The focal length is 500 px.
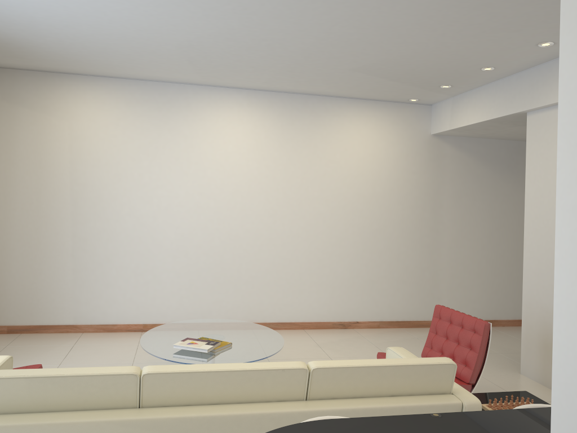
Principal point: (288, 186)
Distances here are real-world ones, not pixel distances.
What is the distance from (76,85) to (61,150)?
0.83 m

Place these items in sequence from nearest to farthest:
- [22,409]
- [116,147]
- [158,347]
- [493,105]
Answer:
[22,409] < [158,347] < [493,105] < [116,147]

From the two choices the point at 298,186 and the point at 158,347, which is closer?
the point at 158,347

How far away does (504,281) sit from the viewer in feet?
24.2

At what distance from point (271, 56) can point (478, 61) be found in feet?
6.85

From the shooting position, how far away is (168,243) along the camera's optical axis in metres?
6.39

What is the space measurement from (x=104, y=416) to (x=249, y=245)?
4453 mm

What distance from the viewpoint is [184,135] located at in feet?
21.2

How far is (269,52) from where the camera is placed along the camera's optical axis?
501 centimetres

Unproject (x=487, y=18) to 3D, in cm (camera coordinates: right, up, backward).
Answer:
(155, 131, -389)

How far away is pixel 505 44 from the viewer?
4.47m

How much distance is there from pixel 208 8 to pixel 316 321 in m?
4.43

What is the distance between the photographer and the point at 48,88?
6.12 m

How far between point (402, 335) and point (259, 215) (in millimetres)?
2475

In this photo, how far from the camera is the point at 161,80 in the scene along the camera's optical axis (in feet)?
21.0

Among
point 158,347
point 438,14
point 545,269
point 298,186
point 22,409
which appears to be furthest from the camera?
point 298,186

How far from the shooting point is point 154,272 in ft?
20.8

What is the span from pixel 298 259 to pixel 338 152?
157 centimetres

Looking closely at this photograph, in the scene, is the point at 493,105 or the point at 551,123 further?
the point at 493,105

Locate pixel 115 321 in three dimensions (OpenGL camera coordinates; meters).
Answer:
(-2.16, -1.68, -6.23)

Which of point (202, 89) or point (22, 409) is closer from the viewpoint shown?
point (22, 409)

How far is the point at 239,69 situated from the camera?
567cm

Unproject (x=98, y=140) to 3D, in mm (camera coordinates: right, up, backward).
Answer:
(-2371, 586, -6238)
